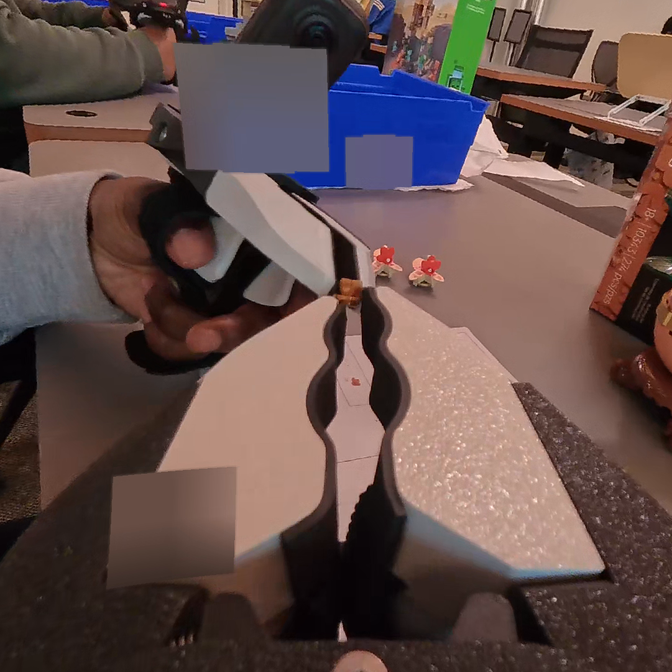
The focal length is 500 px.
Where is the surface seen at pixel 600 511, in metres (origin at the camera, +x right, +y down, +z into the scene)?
(0.038, 0.025, 0.069)

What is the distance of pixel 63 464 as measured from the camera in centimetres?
21.0

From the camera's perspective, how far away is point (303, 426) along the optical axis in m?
0.085

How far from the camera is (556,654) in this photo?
0.050 meters

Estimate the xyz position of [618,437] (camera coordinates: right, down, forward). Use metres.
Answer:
(0.153, 0.056, 0.260)

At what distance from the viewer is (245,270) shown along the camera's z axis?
19.7 centimetres

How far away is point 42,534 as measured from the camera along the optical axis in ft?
0.228

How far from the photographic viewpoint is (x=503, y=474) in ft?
0.245

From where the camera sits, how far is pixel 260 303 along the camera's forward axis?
8.17 inches

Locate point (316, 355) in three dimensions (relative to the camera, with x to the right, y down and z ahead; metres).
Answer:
(-0.003, 0.004, 0.102)

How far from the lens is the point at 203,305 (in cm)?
20.5

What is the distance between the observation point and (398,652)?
51 mm
